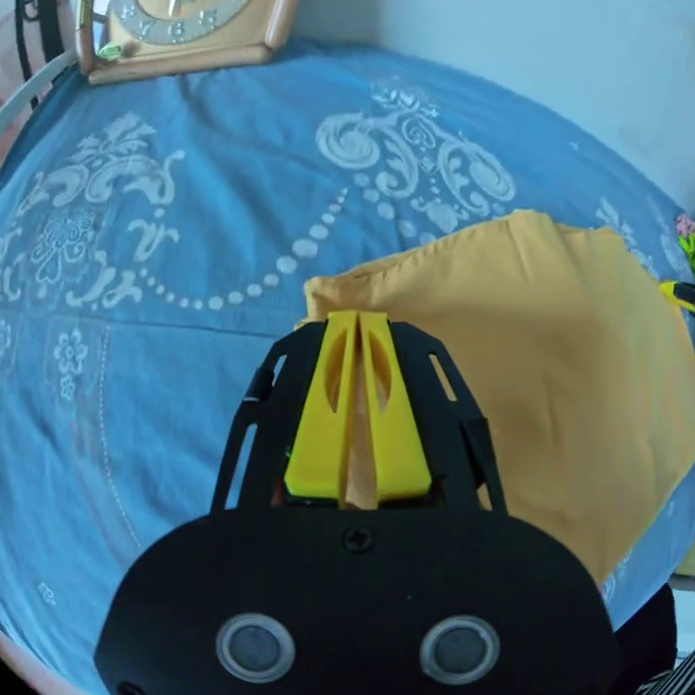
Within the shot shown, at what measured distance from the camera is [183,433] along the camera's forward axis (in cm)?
17.7

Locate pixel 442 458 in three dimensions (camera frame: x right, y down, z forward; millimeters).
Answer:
(24, 29, 68)

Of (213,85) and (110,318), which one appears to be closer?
(110,318)

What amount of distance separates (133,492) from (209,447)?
2.95 inches

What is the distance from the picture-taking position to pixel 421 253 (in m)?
0.231

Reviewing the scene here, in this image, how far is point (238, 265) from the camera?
213 millimetres

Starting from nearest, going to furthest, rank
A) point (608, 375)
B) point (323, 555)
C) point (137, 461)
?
point (323, 555)
point (137, 461)
point (608, 375)

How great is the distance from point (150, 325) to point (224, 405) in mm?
88

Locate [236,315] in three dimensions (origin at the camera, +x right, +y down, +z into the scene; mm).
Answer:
(-84, -23, 204)

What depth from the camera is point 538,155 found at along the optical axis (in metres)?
0.334

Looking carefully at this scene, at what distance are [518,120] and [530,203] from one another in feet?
0.790

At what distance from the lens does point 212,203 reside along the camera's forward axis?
222 mm

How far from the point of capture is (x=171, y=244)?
0.208m

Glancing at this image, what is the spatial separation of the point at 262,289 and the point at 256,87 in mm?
317

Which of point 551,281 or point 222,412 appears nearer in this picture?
point 222,412

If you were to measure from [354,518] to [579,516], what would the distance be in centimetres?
30.6

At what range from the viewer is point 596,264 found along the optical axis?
11.03 inches

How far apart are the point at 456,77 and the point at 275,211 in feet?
1.615

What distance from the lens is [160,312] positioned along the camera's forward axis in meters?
0.194

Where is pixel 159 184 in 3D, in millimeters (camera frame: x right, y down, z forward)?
(-193, -159, 220)

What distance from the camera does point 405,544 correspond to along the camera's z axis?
0.158 ft

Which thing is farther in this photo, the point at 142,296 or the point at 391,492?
the point at 142,296

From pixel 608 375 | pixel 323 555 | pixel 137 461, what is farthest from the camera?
pixel 608 375
